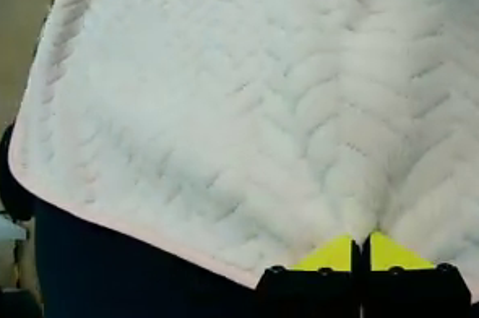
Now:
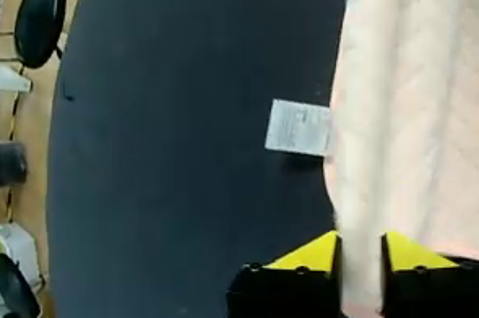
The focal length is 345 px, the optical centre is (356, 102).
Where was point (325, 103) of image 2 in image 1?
hidden
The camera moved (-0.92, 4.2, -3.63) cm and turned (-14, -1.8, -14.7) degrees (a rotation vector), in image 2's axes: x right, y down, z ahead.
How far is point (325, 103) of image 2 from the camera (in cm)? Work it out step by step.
Same point in image 1: hidden, so can't triangulate
Depth by eye: about 22.2 cm
